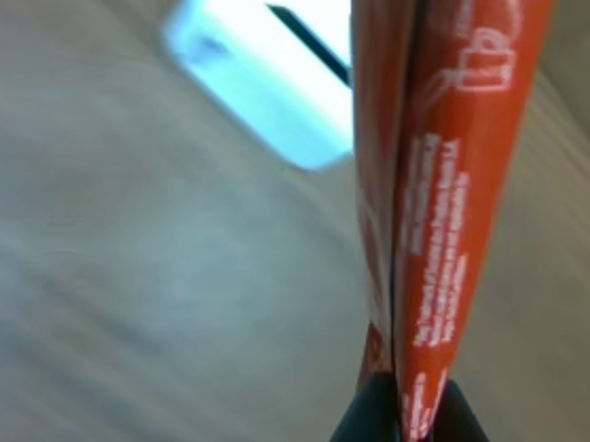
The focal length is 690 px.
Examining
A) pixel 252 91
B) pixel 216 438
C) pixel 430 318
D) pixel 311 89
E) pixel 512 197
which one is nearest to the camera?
pixel 430 318

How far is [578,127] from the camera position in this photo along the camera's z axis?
385 mm

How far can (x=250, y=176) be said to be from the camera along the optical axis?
32.9cm

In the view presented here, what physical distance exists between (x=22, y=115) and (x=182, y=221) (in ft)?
0.26

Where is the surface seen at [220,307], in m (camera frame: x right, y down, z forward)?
(-0.031, 0.038, 0.322)

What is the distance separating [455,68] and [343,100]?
0.22 metres

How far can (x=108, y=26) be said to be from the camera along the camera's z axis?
315mm

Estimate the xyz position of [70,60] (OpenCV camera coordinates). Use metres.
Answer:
(-0.094, -0.070, 0.310)

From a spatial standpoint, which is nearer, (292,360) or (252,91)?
(252,91)

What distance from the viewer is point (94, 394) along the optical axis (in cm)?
30.6

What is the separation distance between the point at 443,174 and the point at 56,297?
0.27 meters

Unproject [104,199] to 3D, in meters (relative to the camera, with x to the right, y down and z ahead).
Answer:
(-0.079, -0.010, 0.311)

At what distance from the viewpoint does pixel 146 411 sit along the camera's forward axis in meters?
0.31

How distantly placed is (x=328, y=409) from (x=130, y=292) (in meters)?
0.11

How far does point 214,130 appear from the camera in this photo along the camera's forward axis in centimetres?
32.5

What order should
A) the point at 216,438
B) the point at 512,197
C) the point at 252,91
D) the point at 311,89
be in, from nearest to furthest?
the point at 311,89 → the point at 252,91 → the point at 216,438 → the point at 512,197

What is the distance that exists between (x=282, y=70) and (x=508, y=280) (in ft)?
0.58

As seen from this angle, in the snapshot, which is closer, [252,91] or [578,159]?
[252,91]

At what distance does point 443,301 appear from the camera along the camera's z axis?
72 mm

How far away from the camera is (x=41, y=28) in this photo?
1.009ft

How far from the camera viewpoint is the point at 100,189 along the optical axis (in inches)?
12.24

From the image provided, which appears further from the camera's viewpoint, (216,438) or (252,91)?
(216,438)
